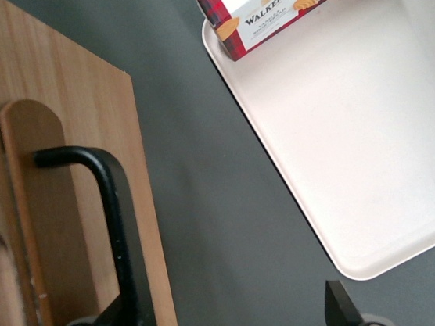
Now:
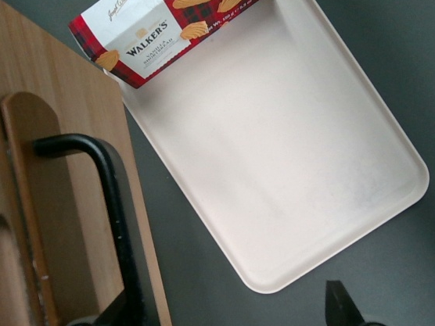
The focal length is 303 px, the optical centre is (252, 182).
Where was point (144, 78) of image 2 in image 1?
[246, 50]
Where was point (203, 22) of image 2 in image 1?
out of view
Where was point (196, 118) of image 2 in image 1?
[296, 95]
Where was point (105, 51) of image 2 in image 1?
[229, 19]
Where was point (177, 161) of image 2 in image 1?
[273, 139]
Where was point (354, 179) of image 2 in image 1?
out of view
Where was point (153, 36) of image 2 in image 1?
[273, 4]
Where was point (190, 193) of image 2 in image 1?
[285, 173]
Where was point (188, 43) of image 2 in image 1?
[296, 14]
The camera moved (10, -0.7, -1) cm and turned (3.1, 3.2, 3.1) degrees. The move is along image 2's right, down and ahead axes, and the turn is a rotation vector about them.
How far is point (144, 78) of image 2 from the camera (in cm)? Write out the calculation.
In image 1: (246, 50)
Lens distortion: small
Without the rotation = (246, 50) rotated by (-3.1, -3.2, -3.1) degrees = (223, 70)
Parallax in x = 223 − 144 = 79 px
Pixels from centre = 223 − 252 = -29 px
Depth = (focal length × move right − pixels from centre × move ahead) / parallax = (303 × 10 − (-29) × (-1)) / 79 = (3030 − 29) / 79 = 3001 / 79 = 38.0 cm
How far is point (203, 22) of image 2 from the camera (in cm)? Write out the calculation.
In image 1: out of view, so can't triangulate
Estimated depth ≈ 35.2 cm
